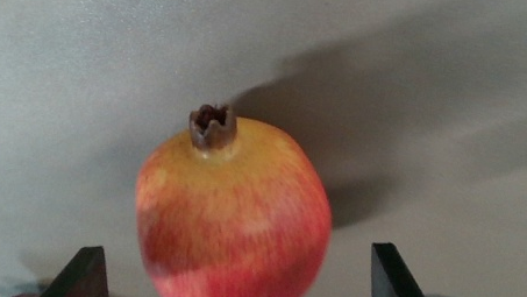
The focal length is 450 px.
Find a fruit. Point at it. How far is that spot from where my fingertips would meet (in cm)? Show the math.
Where the fingertips would meet: at (239, 253), depth ≈ 16.4 cm
Fruit: at (230, 220), depth ≈ 14.1 cm
Forward = object depth - fingertip depth = 14.1 - 16.4 = -2.3 cm
Right of the fingertips ≈ -0.1 cm
Down from the fingertips ≈ -1.9 cm
Total distance = sqrt(forward^2 + right^2 + down^2) = sqrt((-2.3)^2 + (-0.1)^2 + (-1.9)^2) = 3.0 cm
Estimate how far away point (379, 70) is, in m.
0.173
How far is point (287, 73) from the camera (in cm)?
18.2
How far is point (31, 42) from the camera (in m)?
0.206
